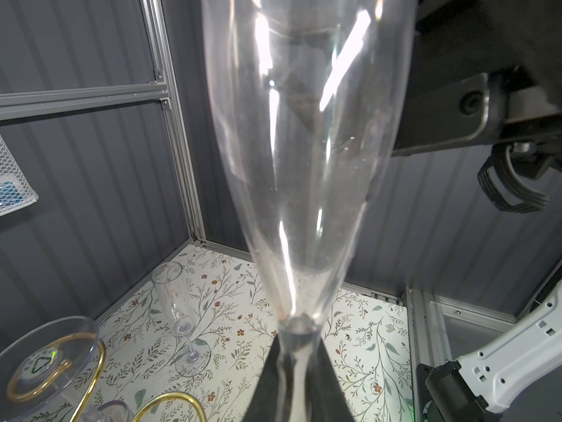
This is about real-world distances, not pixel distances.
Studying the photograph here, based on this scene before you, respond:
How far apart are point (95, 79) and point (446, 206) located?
810 millimetres

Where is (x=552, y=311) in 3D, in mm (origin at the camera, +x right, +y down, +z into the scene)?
(358, 123, 286)

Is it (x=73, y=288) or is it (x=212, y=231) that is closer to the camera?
(x=73, y=288)

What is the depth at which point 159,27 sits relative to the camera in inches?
23.33

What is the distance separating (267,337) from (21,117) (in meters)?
0.603

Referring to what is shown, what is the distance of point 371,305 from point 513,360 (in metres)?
0.330

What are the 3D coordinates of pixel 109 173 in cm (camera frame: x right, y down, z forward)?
(-40.3, -8.2, 58.5)

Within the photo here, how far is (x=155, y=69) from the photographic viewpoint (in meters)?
0.634

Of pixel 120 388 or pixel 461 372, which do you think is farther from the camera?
pixel 120 388

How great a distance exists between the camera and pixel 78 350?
0.627 feet

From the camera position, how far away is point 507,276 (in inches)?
21.42

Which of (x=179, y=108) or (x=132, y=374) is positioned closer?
(x=132, y=374)

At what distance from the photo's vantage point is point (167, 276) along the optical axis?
386 mm

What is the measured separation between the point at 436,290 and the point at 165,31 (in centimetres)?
95.5

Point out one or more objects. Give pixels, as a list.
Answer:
- bowl (305, 164)

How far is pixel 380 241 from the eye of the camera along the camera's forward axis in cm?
63.1

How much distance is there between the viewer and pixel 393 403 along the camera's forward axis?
441mm

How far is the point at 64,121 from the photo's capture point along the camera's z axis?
1.595 ft
